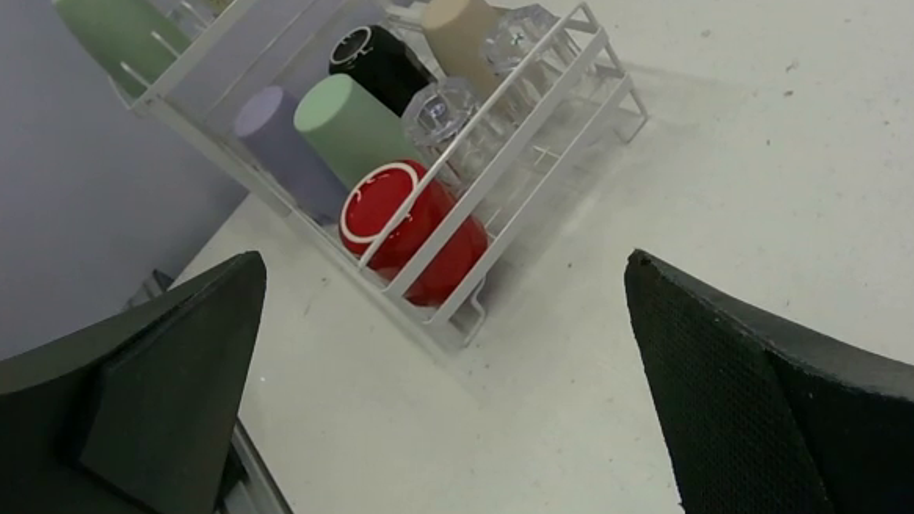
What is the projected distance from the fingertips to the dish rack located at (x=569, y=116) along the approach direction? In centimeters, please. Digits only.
31.9

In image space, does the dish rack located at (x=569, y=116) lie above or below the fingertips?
above

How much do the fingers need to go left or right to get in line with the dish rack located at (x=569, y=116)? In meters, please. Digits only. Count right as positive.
0.112

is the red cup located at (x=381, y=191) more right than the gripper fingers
no

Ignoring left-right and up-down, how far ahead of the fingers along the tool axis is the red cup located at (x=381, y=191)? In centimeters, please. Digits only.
19.8

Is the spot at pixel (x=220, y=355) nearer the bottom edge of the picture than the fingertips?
yes

